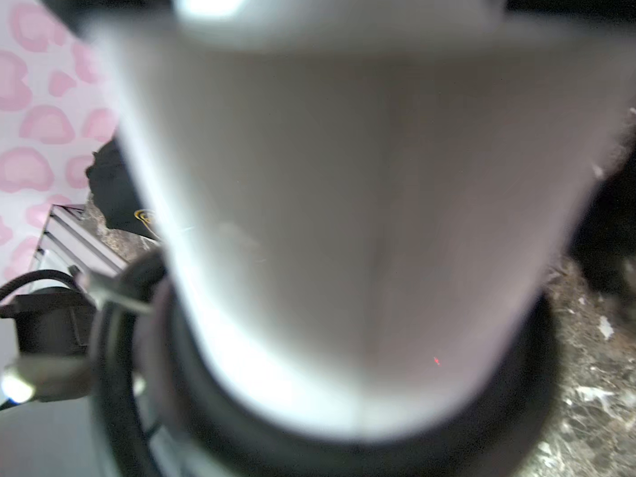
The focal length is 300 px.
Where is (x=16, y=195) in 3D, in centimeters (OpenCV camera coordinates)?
(-46.1, -6.1, 48.2)

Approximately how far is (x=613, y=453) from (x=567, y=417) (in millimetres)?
30

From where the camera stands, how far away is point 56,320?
0.919 feet

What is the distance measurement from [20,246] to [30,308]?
338 mm

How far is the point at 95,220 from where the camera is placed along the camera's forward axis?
0.476 metres

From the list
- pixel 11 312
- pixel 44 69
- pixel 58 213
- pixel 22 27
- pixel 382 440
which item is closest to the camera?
pixel 382 440

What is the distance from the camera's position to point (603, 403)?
0.665 feet

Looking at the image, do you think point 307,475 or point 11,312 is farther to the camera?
point 11,312

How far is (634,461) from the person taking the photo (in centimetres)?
19.3

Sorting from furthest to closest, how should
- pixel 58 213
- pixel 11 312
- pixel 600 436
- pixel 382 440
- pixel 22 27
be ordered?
pixel 58 213, pixel 22 27, pixel 11 312, pixel 600 436, pixel 382 440

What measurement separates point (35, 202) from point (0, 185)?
0.046 meters

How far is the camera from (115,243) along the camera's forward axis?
447mm

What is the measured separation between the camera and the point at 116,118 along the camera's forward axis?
54.6 centimetres

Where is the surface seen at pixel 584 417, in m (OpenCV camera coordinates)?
(0.190, 0.119, 0.207)

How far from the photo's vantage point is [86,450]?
0.416 meters

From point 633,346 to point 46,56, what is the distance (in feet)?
2.391

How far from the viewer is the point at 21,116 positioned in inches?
17.83

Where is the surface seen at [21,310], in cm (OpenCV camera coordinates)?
(-25.0, 5.6, 26.7)

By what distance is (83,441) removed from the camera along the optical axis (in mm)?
420

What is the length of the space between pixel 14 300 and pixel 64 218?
298 mm

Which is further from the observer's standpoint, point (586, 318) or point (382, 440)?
point (586, 318)

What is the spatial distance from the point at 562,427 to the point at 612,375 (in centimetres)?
4.8

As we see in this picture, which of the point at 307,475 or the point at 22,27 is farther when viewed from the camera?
the point at 22,27
